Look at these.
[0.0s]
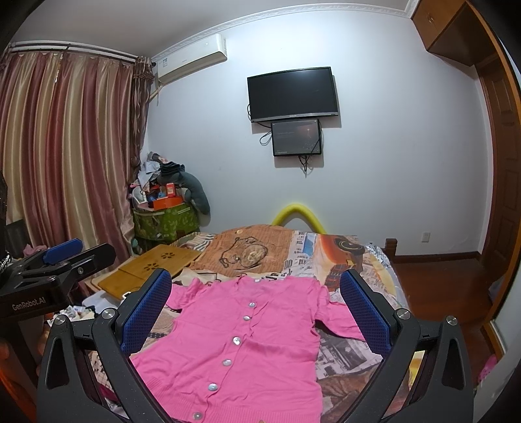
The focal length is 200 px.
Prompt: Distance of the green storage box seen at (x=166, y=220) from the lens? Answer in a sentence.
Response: From where the picture was taken, the green storage box seen at (x=166, y=220) is about 165 centimeters away.

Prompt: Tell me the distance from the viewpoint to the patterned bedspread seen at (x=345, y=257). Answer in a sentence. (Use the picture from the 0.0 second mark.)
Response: Measured from the camera, the patterned bedspread seen at (x=345, y=257) is 75 centimeters away.

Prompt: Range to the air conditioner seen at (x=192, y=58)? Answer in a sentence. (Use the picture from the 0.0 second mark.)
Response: The distance from the camera to the air conditioner seen at (x=192, y=58) comes out to 149 centimeters.

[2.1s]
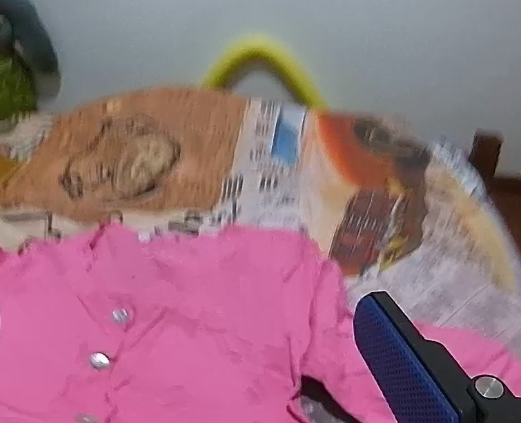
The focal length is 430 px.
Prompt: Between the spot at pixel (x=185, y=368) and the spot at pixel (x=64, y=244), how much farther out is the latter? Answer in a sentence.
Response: The distance from the camera to the spot at pixel (x=64, y=244) minus the distance to the spot at pixel (x=185, y=368) comes out to 17 centimeters.

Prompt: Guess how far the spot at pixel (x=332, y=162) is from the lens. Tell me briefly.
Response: The spot at pixel (x=332, y=162) sits 70 centimeters from the camera.

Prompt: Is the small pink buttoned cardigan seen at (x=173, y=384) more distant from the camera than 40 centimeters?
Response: no

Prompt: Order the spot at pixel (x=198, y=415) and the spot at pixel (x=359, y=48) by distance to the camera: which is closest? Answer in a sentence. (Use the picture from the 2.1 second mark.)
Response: Of the spot at pixel (x=359, y=48) and the spot at pixel (x=198, y=415), the one nearer the lens is the spot at pixel (x=198, y=415).

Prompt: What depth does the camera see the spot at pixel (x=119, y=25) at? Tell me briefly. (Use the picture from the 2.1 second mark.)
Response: The spot at pixel (x=119, y=25) sits 148 centimeters from the camera.

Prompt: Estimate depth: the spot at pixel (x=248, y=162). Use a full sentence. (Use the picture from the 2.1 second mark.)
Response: The distance from the camera to the spot at pixel (x=248, y=162) comes out to 69 centimeters.

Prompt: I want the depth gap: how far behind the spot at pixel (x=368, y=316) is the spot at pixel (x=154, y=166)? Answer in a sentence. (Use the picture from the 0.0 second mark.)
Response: Taking the spot at pixel (x=368, y=316) as the reference, the spot at pixel (x=154, y=166) is farther away by 182 centimeters.

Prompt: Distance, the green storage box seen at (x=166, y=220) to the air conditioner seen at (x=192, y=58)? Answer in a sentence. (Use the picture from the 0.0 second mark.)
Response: The estimated distance from the air conditioner seen at (x=192, y=58) to the green storage box seen at (x=166, y=220) is 162 centimeters.

